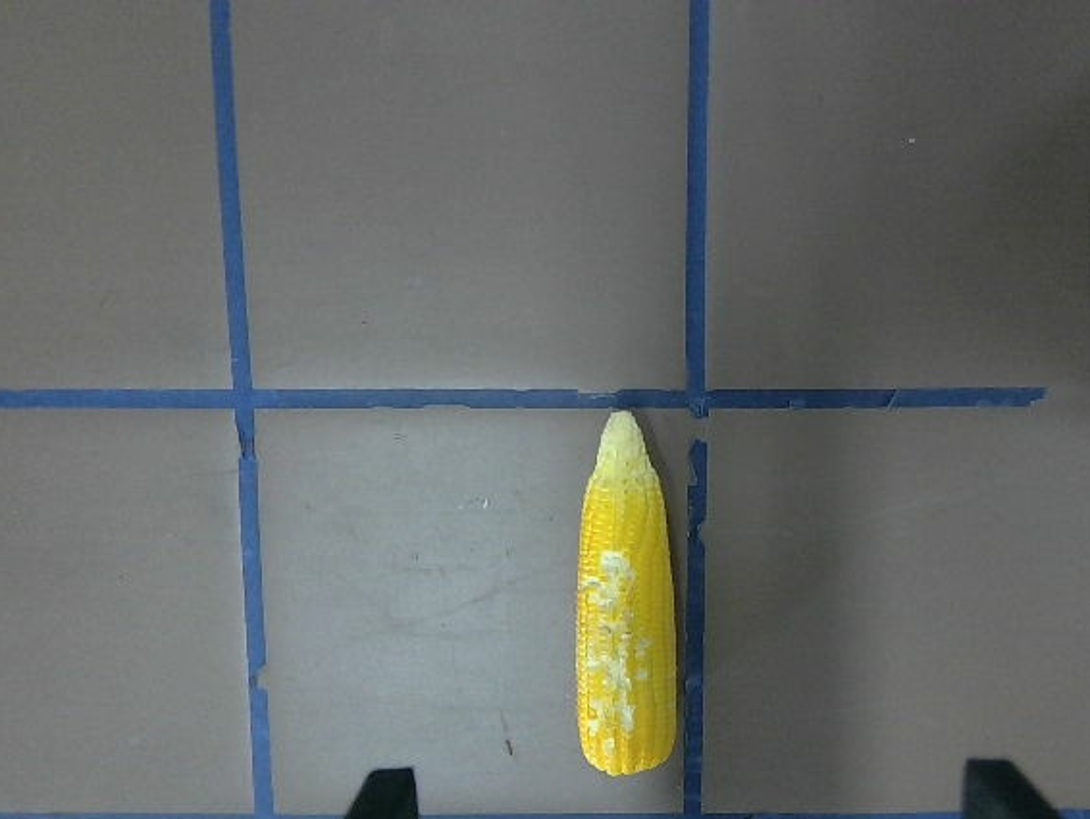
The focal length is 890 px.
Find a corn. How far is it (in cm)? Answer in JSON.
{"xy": [622, 636], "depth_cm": 44.3}
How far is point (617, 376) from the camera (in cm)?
47.0
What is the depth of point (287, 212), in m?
0.456
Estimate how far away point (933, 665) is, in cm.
49.3
